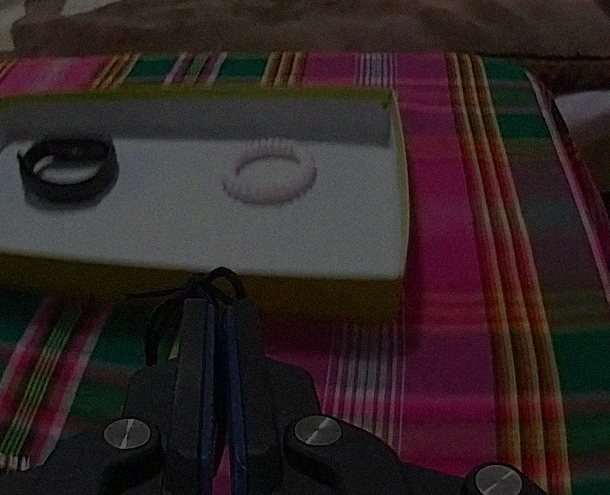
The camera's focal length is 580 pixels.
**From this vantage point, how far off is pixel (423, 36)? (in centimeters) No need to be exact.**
59 centimeters

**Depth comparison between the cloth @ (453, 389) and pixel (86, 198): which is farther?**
pixel (86, 198)

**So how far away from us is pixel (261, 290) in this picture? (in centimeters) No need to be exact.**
26 centimeters

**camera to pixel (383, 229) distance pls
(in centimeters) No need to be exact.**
31 centimeters

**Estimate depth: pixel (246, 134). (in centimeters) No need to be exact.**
37 centimeters

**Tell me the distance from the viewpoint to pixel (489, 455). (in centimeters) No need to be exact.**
22 centimeters

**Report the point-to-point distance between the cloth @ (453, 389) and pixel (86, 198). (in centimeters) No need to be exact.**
23 centimeters

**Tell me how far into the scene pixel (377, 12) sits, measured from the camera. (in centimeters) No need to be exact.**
65 centimeters

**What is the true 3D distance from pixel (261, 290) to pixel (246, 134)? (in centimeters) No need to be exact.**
15 centimeters

